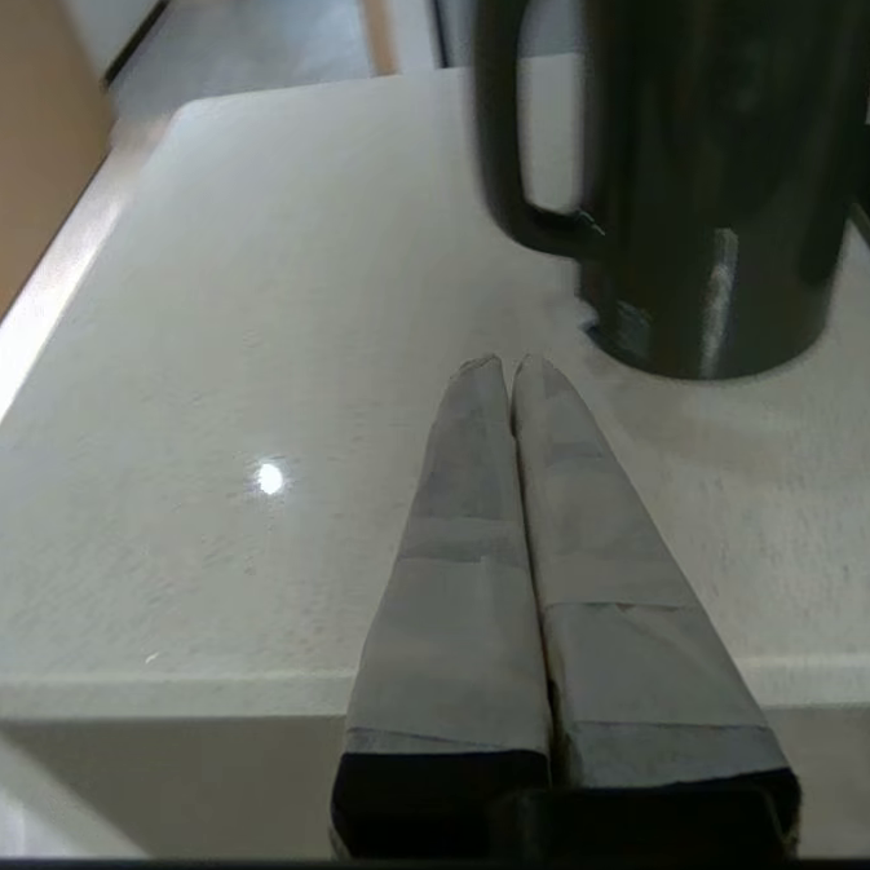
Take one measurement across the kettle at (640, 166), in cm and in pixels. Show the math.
True size ≈ 17.5 cm
Edges: (480, 166), (865, 166)
Size in pixels = 865 - 480 = 385 px
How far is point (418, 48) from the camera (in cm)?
205.5
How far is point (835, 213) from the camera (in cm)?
39.4
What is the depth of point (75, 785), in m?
0.460
